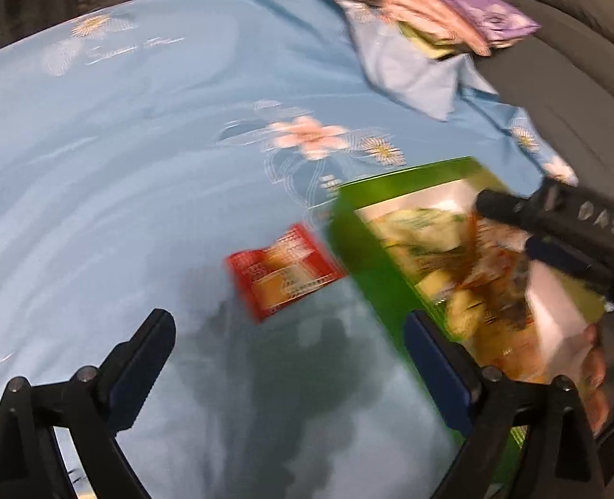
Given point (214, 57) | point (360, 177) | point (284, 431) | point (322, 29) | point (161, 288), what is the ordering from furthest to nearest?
1. point (322, 29)
2. point (214, 57)
3. point (360, 177)
4. point (161, 288)
5. point (284, 431)

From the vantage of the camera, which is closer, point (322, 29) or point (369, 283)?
point (369, 283)

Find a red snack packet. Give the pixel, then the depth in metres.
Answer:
(285, 270), 0.233 metres

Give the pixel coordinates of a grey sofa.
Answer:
(578, 39)

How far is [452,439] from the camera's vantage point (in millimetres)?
171

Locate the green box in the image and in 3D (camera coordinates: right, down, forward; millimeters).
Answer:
[364,253], at (43, 3, 216)

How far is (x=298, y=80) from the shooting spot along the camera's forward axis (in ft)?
1.614

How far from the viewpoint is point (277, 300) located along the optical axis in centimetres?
21.8

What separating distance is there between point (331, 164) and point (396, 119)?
0.739ft

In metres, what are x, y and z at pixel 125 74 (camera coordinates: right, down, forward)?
(-0.304, -0.292, 0.355)

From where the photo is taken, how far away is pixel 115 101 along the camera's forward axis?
361 millimetres

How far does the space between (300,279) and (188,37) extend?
1.542ft

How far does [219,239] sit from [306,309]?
0.103 m

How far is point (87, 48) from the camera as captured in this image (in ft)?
0.984

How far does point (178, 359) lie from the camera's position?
19.0 centimetres

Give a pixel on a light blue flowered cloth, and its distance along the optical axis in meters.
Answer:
(126, 158), 0.311 meters

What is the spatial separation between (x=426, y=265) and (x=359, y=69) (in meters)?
0.507

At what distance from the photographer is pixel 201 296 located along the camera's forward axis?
0.738 ft

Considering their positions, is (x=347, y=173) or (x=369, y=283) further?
(x=347, y=173)

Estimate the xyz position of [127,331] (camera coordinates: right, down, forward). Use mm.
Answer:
(-141, 68, 194)

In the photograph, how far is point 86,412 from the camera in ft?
0.157
